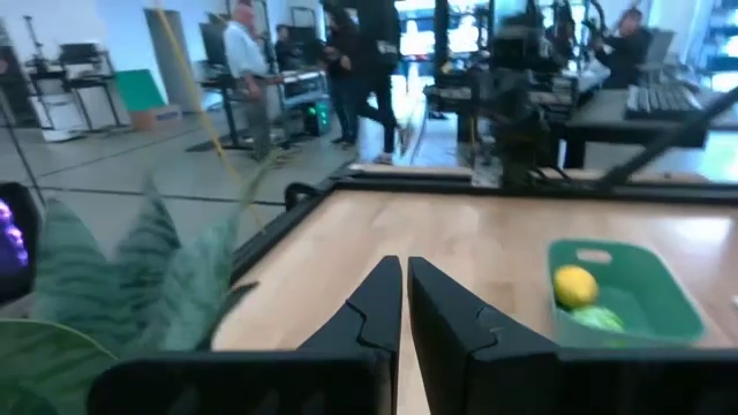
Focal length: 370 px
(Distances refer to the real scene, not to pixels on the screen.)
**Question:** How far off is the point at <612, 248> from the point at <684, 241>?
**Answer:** They're about 19.5 cm apart.

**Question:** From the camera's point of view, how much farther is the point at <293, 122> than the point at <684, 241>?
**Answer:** I'd say 384.1 cm.

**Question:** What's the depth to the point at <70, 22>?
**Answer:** The point at <70, 22> sits about 464.4 cm away.

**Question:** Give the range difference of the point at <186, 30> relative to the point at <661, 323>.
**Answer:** 422.4 cm more distance.

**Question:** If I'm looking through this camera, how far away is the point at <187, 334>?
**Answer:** Roughly 14.8 cm from the viewpoint.

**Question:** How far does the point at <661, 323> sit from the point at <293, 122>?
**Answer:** That's roughly 432.2 cm.

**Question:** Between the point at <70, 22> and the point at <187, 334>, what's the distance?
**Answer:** roughly 631.1 cm

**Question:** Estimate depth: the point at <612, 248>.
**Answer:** Somewhere near 40.4 cm.

